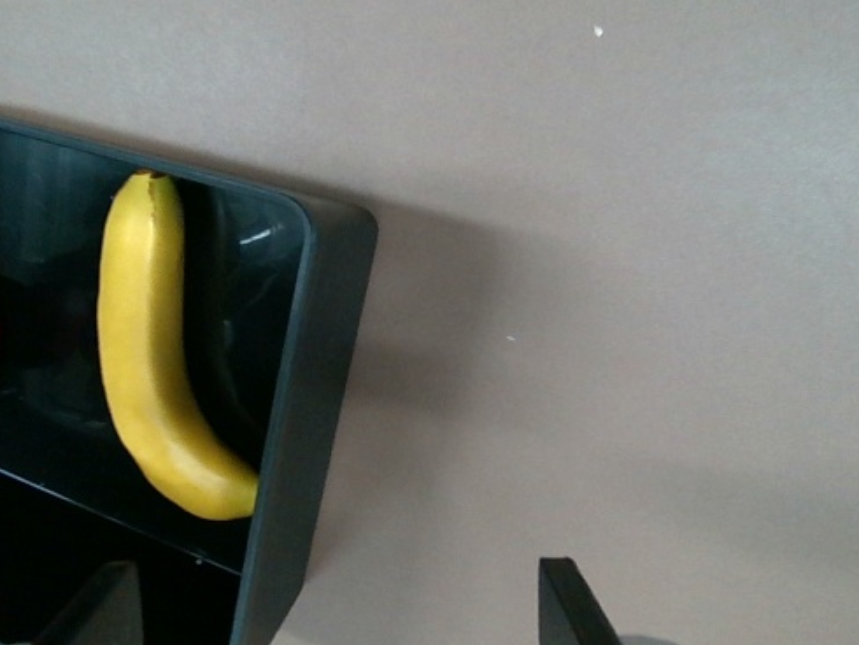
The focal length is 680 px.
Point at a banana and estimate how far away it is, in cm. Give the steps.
Position in the image: (188, 463)
Opposite edges: (115, 198), (204, 517)
Size in the image = sqrt((204 - 115)**2 + (517 - 198)**2) = 331 px
True size ~ 16.6 cm
Distance from the camera = focal length * true size / size in the image = 680 * 16.6 / 331 = 34.1 cm
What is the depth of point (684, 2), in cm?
26.8
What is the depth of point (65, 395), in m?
0.407
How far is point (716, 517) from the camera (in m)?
0.302
